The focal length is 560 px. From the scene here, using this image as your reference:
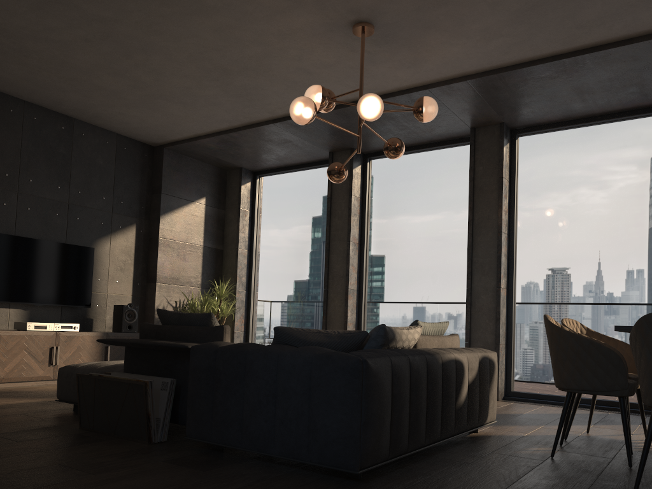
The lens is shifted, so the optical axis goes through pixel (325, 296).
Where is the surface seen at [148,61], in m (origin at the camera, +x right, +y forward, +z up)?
(-1.61, 5.12, 2.13)

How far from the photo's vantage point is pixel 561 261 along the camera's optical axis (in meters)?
5.97

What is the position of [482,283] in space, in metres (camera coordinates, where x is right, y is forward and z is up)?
(1.71, 6.15, 0.14)

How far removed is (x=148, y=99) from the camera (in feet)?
19.7

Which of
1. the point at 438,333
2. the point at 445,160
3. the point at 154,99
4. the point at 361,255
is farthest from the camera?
the point at 361,255

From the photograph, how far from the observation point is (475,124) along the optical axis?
6.21 m

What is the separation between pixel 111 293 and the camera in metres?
7.04

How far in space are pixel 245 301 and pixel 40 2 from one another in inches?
188

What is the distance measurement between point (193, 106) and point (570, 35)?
149 inches

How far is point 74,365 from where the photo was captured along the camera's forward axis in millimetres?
4265

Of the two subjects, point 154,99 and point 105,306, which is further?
point 105,306

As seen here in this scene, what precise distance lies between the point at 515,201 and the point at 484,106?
3.77ft

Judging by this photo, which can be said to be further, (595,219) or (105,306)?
(105,306)

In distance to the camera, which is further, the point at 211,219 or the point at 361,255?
the point at 211,219

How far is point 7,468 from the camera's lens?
2573 millimetres

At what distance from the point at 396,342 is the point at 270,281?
519 cm

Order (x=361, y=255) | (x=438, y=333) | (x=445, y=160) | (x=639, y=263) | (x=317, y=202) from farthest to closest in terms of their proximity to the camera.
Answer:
1. (x=317, y=202)
2. (x=361, y=255)
3. (x=445, y=160)
4. (x=639, y=263)
5. (x=438, y=333)

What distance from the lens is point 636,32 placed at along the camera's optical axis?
14.2 ft

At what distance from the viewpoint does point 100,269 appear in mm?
6910

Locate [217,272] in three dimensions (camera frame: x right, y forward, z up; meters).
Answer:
(-1.60, 8.29, 0.35)

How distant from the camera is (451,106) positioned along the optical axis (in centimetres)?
575

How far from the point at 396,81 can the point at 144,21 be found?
2296mm

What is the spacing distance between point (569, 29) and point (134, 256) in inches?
217
